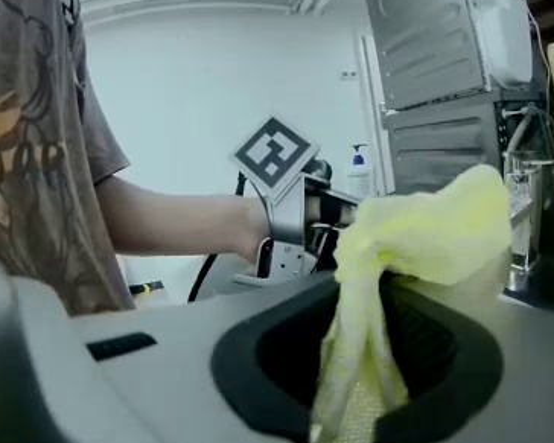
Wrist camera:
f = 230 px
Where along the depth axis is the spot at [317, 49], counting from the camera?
Somewhere near 1.93m.
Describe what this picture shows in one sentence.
A person in a patterned short-sleeved shirt reaches in with a hand-held device bearing a black-and-white square marker, close to a pale yellow cloth draped in front of the camera.
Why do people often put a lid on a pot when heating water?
A lid keeps heat in, so the water boils sooner.
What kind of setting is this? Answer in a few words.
Indoors, in a room with pale walls.
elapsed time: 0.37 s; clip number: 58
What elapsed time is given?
The elapsed time given is 0.37 s.
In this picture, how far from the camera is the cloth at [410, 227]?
It's roughly 0.09m from the lens.
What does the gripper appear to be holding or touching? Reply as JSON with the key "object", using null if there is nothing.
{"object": "pale yellow cloth"}
